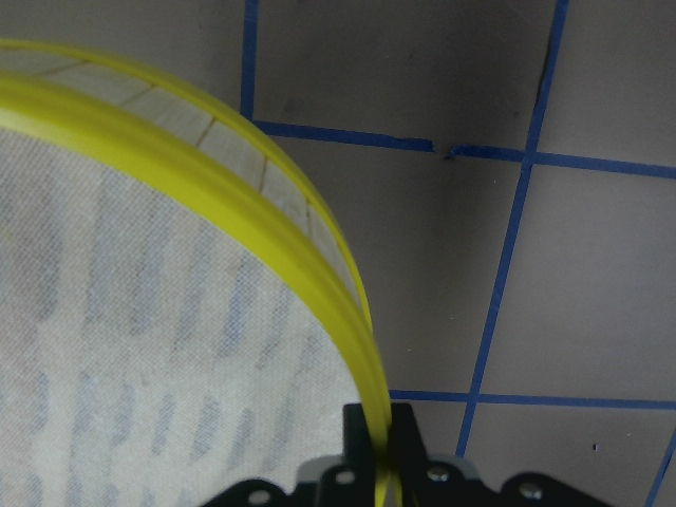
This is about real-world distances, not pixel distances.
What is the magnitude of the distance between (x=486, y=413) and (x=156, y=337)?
1.323 ft

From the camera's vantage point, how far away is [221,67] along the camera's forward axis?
14.63 inches

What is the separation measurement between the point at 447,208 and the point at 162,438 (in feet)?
0.985

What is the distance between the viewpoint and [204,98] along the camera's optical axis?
14.7cm

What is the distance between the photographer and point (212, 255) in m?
0.161

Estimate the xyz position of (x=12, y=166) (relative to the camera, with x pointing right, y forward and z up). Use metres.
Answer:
(-0.099, 0.144, 0.025)

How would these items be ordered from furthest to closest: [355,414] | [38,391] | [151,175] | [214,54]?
[214,54], [38,391], [355,414], [151,175]

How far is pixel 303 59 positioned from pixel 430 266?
20.5 centimetres

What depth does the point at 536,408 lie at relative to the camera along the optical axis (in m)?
0.499

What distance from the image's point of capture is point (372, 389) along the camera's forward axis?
0.448 ft

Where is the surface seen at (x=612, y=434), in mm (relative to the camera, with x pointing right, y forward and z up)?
(286, 519, -197)

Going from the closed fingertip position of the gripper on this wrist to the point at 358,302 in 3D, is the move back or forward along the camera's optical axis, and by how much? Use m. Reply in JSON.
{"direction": "back", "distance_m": 0.019}

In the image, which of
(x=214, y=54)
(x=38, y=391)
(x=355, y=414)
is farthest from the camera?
(x=214, y=54)

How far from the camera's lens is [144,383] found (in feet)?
0.621

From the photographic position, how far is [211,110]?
0.143 meters

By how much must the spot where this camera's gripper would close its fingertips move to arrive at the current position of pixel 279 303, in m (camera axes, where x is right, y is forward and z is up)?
(-0.033, 0.007, 0.042)

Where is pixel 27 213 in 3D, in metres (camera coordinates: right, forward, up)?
(-0.100, 0.153, 0.011)

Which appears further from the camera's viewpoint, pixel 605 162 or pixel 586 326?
pixel 586 326

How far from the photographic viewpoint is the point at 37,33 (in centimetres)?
35.3

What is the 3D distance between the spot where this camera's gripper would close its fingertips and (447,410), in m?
0.357

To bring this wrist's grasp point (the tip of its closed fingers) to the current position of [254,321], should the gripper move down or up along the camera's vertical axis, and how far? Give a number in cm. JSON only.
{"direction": "up", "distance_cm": 3.5}

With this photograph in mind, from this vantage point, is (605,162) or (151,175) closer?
(151,175)

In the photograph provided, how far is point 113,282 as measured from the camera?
0.556 feet

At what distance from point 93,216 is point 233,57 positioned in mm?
253

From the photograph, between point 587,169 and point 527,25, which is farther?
point 587,169

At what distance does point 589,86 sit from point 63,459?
0.438m

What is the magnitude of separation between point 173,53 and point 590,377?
1.592ft
